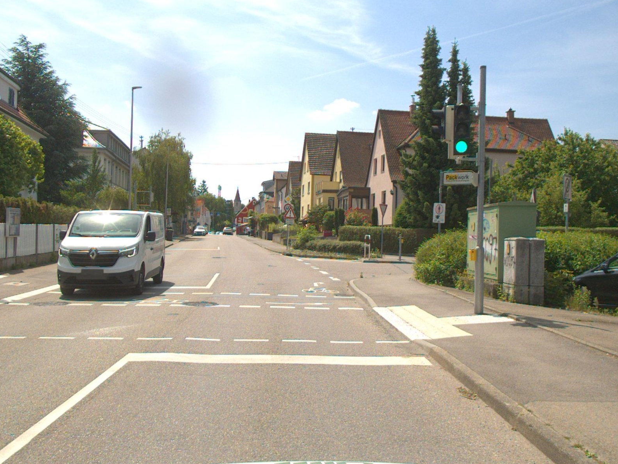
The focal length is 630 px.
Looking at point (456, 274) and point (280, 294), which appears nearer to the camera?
point (280, 294)

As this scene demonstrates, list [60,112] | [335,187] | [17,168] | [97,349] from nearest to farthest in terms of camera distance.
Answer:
[97,349] → [17,168] → [60,112] → [335,187]

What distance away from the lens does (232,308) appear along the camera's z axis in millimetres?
13087

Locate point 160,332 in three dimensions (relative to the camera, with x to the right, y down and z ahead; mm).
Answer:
(-2315, 1497, 9804)

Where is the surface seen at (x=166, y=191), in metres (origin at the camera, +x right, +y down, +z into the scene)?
(-15.72, -4.29, 69.31)

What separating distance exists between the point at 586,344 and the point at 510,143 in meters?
44.8

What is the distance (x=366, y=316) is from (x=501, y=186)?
32587mm

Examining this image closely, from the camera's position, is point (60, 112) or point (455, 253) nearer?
point (455, 253)

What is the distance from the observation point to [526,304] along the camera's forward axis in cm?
1401

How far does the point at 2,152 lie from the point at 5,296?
17429 millimetres

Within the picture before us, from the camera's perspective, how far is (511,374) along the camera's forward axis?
21.8ft

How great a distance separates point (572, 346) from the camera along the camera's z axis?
819 centimetres

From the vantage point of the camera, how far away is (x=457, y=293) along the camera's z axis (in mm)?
15963

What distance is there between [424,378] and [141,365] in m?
3.31

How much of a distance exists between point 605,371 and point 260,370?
3731mm

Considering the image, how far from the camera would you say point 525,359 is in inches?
293

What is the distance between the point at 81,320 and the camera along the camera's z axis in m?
11.2

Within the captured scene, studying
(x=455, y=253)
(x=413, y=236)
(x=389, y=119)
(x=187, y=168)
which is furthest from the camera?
(x=187, y=168)

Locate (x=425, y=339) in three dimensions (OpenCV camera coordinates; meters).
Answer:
(1.70, 1.51, 9.33)

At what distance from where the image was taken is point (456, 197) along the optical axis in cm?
3546

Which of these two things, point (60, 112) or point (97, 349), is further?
point (60, 112)

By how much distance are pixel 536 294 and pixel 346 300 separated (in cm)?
423

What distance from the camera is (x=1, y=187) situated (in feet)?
94.6
